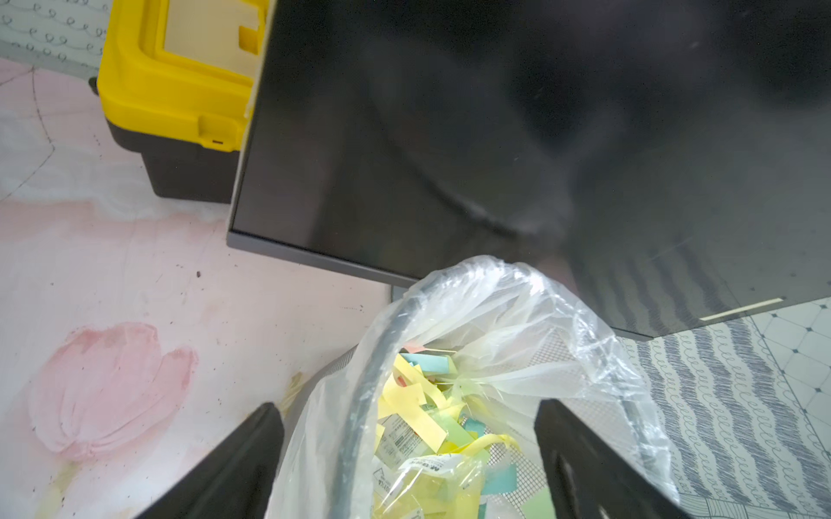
State the lateral offset of the sticky note at column 500, row 480 with respect to the gripper tips. (in millimetres) Answer in JSON. Use signs: + is right.
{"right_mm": 86}
If we only count the gripper's forward direction, how far is the sticky note at column 500, row 480 from the fingertips (millimetres)? Answer in JSON.
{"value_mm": 94}
Up or down, and how much, to bring the fingers in line with the sticky note at column 500, row 480 in the wrist camera picture (millimetres)? Answer in JSON. Count up as positive.
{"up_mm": -219}
